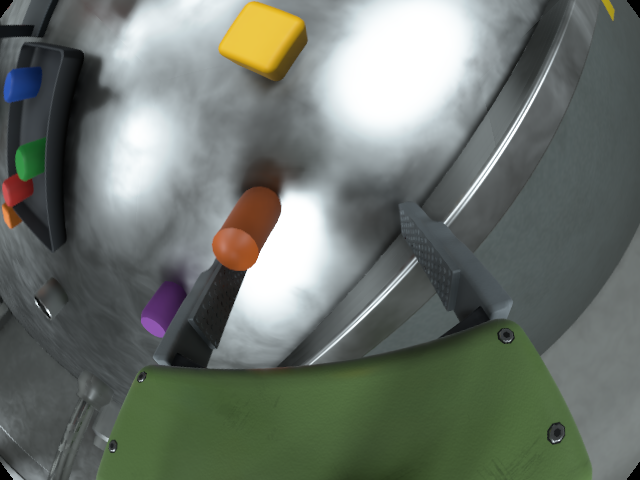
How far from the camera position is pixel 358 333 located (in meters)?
0.166

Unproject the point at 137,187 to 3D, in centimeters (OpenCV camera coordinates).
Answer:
(-14.4, -4.2, 14.3)

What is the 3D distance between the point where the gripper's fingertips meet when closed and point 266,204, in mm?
38

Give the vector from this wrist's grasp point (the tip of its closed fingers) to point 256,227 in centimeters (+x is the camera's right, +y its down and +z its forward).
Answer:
(-3.0, -0.5, -3.5)

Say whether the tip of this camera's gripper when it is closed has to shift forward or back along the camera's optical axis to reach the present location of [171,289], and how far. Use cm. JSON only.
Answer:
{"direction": "forward", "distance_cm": 3.5}

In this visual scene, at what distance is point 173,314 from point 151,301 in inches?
0.92

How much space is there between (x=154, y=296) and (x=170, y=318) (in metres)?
0.026

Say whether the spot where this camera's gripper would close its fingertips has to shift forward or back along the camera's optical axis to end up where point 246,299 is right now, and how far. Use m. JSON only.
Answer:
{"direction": "forward", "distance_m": 0.049}

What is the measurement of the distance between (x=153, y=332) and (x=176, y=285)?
5.0 centimetres

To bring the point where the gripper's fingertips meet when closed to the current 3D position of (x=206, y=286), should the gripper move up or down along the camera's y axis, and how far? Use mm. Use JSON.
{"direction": "down", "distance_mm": 25}

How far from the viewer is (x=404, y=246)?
0.484 feet

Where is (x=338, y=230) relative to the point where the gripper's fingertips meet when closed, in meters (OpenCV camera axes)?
(0.014, -0.005, 0.016)

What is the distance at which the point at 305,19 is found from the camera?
0.309ft

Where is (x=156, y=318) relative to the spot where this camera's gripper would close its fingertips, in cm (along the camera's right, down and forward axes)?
(-13.3, 6.6, 0.6)

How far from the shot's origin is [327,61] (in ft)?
0.357

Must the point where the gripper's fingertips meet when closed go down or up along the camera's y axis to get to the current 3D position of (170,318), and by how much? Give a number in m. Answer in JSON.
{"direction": "down", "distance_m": 0.068}

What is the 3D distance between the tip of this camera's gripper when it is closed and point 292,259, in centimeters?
3.8

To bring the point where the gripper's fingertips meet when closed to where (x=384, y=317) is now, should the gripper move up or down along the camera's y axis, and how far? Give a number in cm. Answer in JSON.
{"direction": "down", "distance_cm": 5.7}

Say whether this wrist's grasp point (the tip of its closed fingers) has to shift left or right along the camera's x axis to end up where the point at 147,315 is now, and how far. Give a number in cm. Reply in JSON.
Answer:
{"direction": "left", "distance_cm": 14.2}

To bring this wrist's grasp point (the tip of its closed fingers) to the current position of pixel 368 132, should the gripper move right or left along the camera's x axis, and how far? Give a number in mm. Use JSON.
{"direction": "right", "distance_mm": 30}
